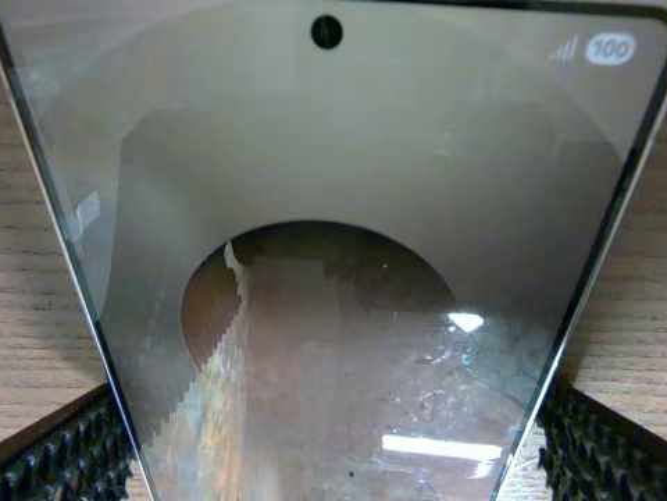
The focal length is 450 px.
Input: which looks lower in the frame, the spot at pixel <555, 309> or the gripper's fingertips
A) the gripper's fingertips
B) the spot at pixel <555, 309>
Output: A)
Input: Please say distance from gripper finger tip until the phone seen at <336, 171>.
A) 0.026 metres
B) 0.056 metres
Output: B)
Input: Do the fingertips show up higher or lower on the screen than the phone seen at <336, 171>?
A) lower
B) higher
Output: A)
